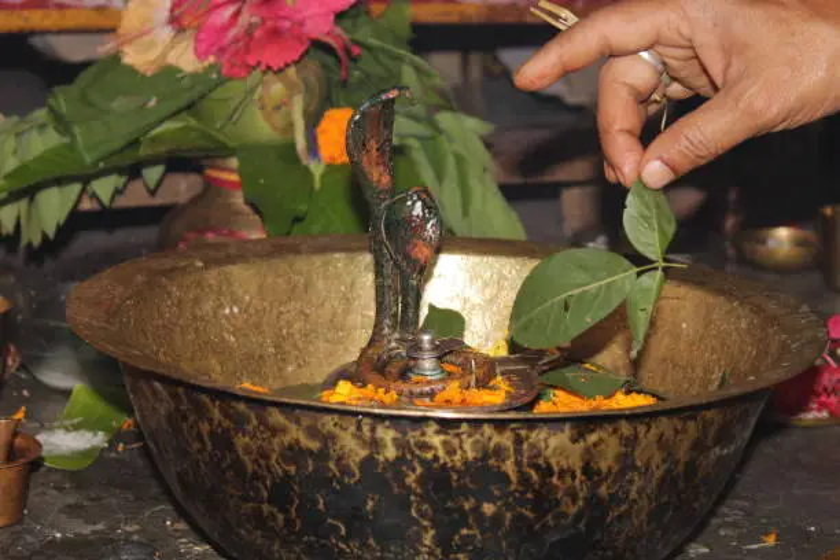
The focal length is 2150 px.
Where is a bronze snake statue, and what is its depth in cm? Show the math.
Location: (400, 261)
Edges: (369, 99), (424, 393)
Size in pixels = √((424 - 369)² + (393 - 99)²) = 299 px
Actual size ≈ 13.2 cm
Depth = focal length × actual size / size in pixels = 2150 × 13.2 / 299 = 94.9 cm
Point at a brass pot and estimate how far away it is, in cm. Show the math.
Location: (213, 212)
Edges: (161, 246), (242, 192)
Size in pixels = √((242 - 161)² + (246 - 192)²) = 97 px
Actual size ≈ 5.6 cm
Depth = focal length × actual size / size in pixels = 2150 × 5.6 / 97 = 124.1 cm
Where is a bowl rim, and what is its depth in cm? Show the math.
Location: (144, 268)
Edges: (67, 301), (825, 339)
Size in pixels = √((825 - 67)² + (339 - 301)²) = 759 px
Actual size ≈ 33.7 cm
Depth = focal length × actual size / size in pixels = 2150 × 33.7 / 759 = 95.5 cm
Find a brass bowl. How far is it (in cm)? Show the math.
Location: (778, 247)
Edges: (735, 245), (818, 251)
Size in pixels = √((818 - 735)² + (251 - 245)²) = 83 px
Actual size ≈ 5.9 cm
Depth = focal length × actual size / size in pixels = 2150 × 5.9 / 83 = 152.8 cm
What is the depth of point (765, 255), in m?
1.51
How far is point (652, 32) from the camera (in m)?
1.00
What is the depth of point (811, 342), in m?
0.91
